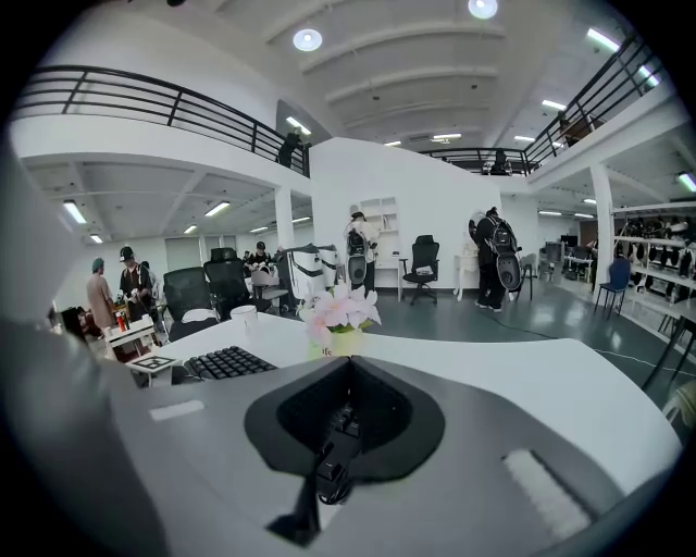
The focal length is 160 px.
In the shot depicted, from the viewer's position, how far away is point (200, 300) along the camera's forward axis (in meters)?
1.329

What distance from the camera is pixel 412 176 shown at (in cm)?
243.1

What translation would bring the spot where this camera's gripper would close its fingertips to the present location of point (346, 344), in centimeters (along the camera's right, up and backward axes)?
(-0.3, -8.2, -20.5)

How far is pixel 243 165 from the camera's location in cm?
181.7

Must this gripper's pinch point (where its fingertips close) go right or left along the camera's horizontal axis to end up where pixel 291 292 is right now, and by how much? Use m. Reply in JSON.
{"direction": "left", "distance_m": 0.873}

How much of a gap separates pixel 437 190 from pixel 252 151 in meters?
3.078

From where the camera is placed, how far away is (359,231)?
226.0cm

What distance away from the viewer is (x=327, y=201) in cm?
306.0

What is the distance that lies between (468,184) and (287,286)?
330.9 cm

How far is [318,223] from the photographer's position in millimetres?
3227

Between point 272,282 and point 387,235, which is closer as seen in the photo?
point 272,282

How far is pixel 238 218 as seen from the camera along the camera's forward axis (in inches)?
153.07

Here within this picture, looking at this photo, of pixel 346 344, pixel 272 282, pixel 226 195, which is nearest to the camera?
pixel 346 344

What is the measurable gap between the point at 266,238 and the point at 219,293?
395.3 cm

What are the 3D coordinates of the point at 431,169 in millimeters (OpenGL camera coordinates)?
(1335, 1794, -2303)

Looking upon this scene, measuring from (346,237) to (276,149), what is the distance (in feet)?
7.295

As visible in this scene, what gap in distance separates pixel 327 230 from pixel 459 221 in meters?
2.377

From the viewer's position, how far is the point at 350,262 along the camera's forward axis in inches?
92.23

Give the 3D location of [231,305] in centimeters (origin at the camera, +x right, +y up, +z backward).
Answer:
(-133.4, -32.0, -157.2)

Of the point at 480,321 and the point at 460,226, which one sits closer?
the point at 480,321

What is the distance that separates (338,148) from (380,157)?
2.952 ft

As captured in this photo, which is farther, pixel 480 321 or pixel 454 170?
pixel 454 170

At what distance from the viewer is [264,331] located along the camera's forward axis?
0.474 meters

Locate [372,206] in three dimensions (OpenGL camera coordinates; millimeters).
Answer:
(370, 1228, -2727)

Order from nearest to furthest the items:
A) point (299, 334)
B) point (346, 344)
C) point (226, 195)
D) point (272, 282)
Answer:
point (346, 344), point (299, 334), point (272, 282), point (226, 195)

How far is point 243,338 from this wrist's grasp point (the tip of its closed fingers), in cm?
46.2

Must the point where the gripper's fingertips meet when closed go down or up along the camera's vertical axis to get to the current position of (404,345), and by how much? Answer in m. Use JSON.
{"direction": "down", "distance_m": 0.115}
